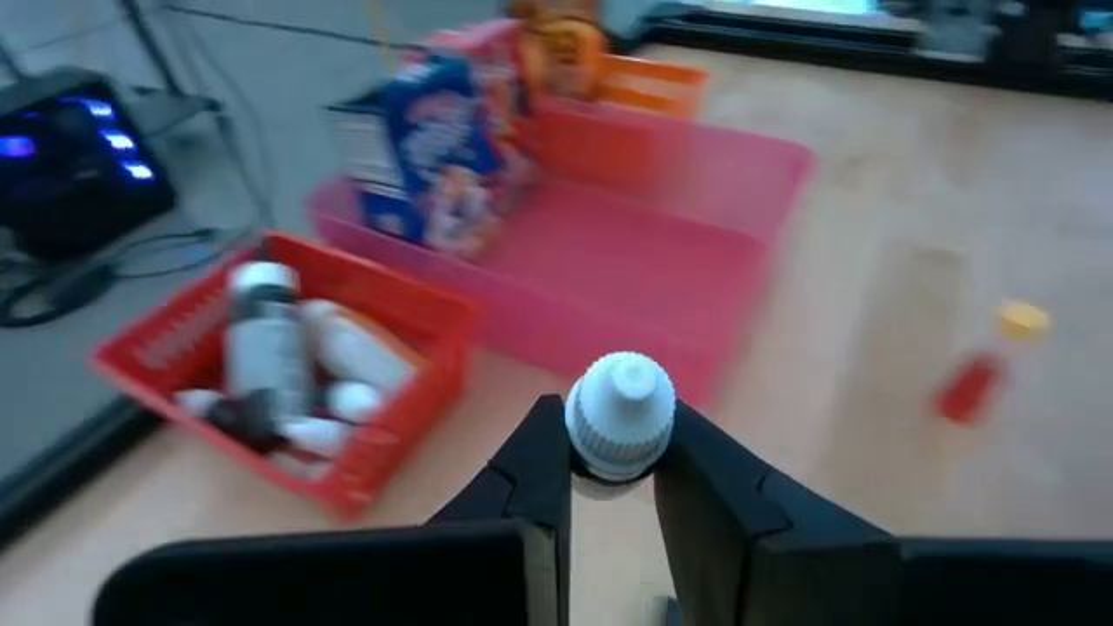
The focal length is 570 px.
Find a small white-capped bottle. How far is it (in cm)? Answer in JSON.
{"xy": [619, 414], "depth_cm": 8.0}
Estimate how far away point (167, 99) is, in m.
2.43
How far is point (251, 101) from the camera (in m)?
2.72
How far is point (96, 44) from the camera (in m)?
3.01
